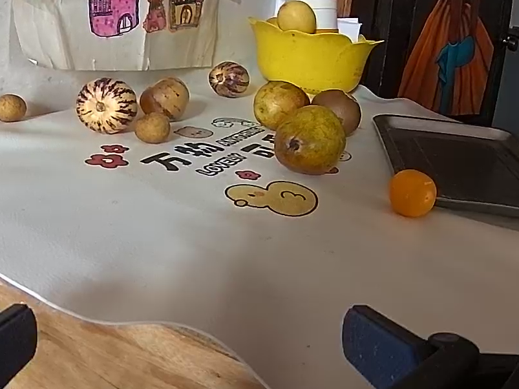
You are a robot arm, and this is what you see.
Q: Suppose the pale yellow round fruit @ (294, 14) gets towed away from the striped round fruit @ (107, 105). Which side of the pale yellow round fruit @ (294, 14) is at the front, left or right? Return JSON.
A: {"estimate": "right"}
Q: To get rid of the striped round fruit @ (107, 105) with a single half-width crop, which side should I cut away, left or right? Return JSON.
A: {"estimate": "left"}
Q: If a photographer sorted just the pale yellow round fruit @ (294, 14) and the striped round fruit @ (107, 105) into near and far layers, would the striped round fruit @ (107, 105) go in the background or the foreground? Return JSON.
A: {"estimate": "the foreground"}
